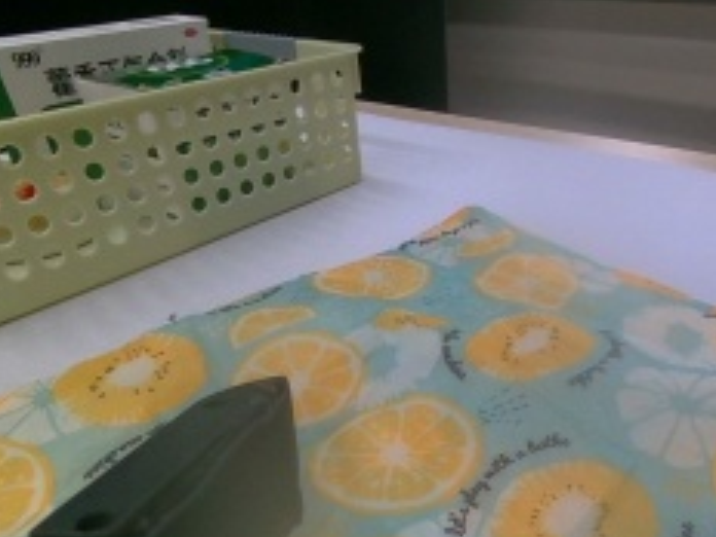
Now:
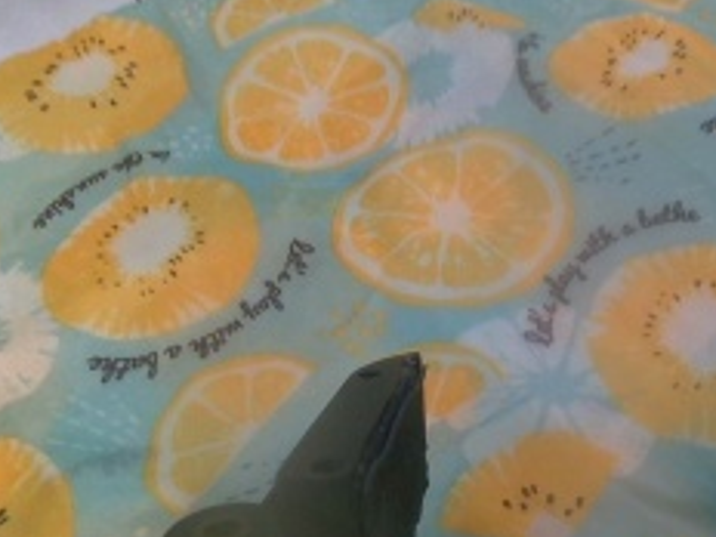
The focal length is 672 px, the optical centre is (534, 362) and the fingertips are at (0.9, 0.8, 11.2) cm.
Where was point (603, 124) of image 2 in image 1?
[502, 386]
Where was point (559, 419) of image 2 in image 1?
out of view
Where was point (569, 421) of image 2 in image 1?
out of view
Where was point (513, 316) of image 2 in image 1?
[438, 517]
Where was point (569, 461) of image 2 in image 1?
out of view
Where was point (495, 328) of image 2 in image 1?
[424, 526]
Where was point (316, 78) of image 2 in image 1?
[300, 366]
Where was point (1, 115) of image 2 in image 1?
[70, 402]
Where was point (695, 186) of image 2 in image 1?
[567, 422]
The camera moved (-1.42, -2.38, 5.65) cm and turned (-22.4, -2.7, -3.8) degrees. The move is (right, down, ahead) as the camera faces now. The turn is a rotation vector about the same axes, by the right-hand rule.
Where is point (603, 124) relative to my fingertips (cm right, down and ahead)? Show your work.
Same point in image 1: (502, 386)
Lens distortion: small
Without the rotation = (502, 386) rotated by (22.4, 2.7, 3.8) degrees = (541, 112)
Shift in x = 541 − 603 = -62 px
Pixels from centre = 541 − 534 = 7 px
Depth = (focal length × move right − pixels from centre × move ahead) ÷ shift = (672 × (-1.42) − 7 × 5.65) ÷ (-62) = (-954.24 − 39.55) ÷ (-62) = -993.79 ÷ (-62) = 16.0 cm
Right of the camera = (x − centre x) × depth ÷ focal length = (603 − 534) × 16.0 ÷ 672 = 1.6 cm
Down from the camera = (y − centre y) × depth ÷ focal length = (124 − 362) × 16.0 ÷ 672 = -5.7 cm
Offset = (right, down, depth) − fingertips = (1.6, -5.7, 16.0) − (0.9, 0.8, 11.2) = (0.7, -6.5, 4.8) cm
Would closing now pinch that exact spot? no
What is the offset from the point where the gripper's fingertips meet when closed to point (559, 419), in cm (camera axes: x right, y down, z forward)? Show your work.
Same point in image 1: out of view, so can't triangulate
Depth ≈ 12.2 cm
Right of the camera = (x − centre x) × depth ÷ focal length = (559 − 534) × 12.2 ÷ 672 = 0.5 cm
Down from the camera = (y − centre y) × depth ÷ focal length = (419 − 362) × 12.2 ÷ 672 = 1.0 cm
Offset = (right, down, depth) − fingertips = (0.5, 1.0, 12.2) − (0.9, 0.8, 11.2) = (-0.4, 0.2, 1.0) cm
Would closing now pinch that exact spot? maybe
